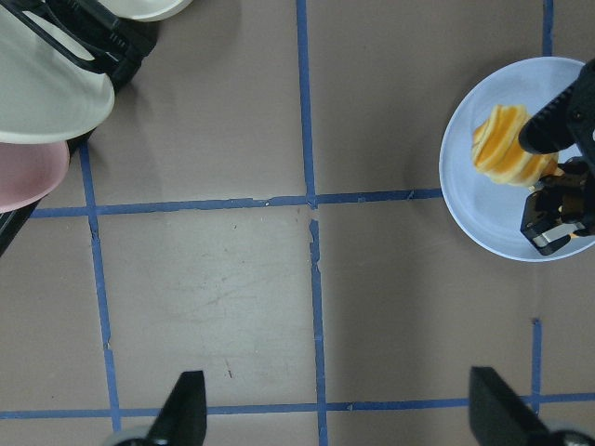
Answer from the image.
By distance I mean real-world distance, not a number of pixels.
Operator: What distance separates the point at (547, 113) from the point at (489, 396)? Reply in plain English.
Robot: Estimated: 7.5 inches.
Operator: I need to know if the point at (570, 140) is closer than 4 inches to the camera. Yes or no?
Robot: No
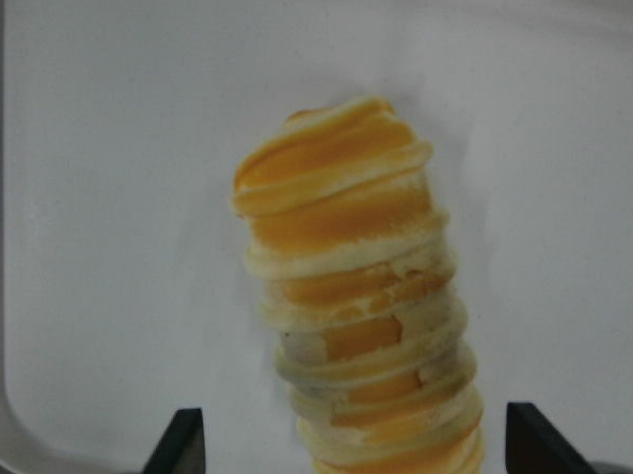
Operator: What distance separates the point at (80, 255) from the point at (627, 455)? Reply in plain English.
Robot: Estimated: 9.0 inches.
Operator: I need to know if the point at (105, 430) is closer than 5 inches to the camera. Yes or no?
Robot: No
